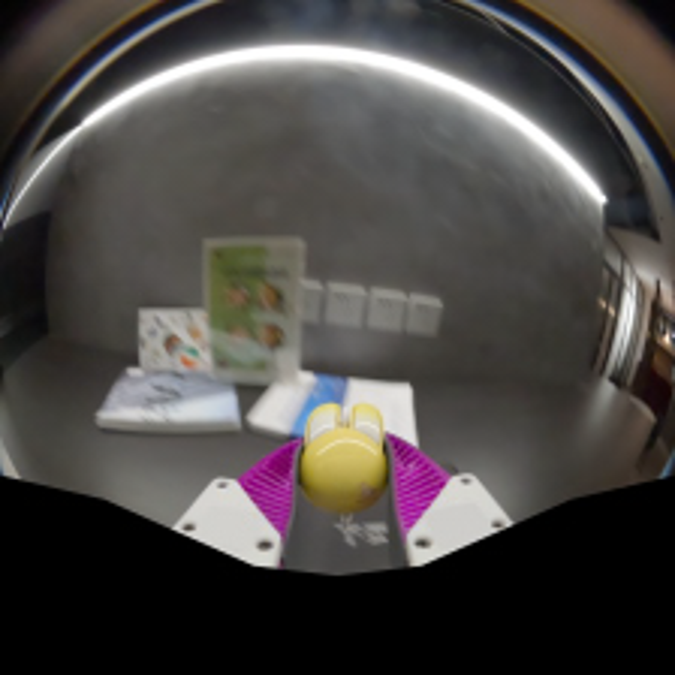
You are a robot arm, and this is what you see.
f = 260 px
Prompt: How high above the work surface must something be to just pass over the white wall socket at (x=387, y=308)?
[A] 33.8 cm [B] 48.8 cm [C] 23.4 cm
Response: [C] 23.4 cm

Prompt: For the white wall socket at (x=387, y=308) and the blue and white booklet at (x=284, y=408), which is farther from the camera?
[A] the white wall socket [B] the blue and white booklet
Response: [A] the white wall socket

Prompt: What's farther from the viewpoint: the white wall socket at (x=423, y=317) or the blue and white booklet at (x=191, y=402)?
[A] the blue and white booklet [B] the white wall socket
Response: [B] the white wall socket

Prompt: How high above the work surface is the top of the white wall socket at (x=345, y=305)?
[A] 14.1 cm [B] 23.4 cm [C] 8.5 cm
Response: [B] 23.4 cm

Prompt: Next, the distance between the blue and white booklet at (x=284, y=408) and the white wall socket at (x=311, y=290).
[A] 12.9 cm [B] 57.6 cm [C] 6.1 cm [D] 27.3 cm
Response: [D] 27.3 cm

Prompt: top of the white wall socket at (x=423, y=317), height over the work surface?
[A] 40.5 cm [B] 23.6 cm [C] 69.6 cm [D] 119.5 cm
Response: [B] 23.6 cm

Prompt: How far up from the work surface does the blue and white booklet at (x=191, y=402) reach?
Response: 2.2 cm

